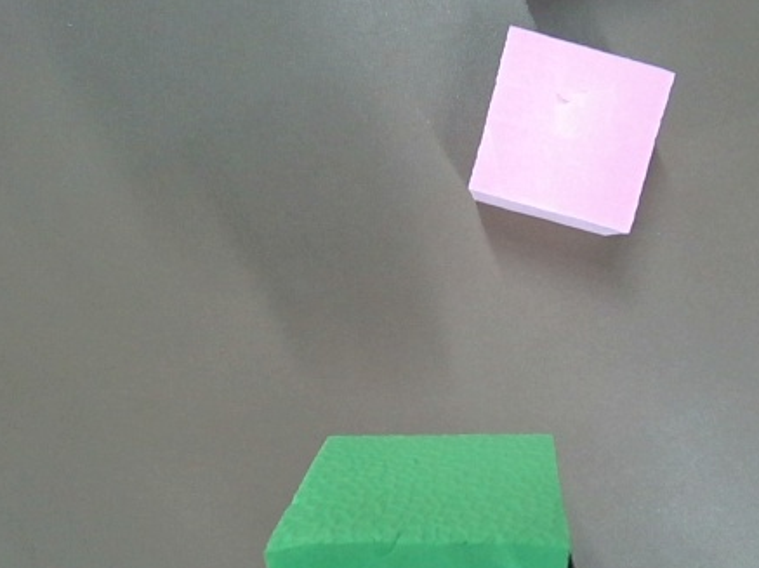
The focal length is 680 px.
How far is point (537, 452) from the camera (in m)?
0.156
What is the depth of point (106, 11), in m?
0.305
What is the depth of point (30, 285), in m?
0.326
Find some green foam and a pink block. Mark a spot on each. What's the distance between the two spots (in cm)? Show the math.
Green foam: pixel (417, 553), depth ≈ 12.2 cm
Pink block: pixel (575, 110), depth ≈ 24.5 cm
Gap in the image plane ≈ 13.3 cm
Depth gap = 24.5 − 12.2 = 12.3 cm
Total distance = √(gap in the image plane² + depth gap²) = √(13.3² + 12.3²) = 18.1 cm
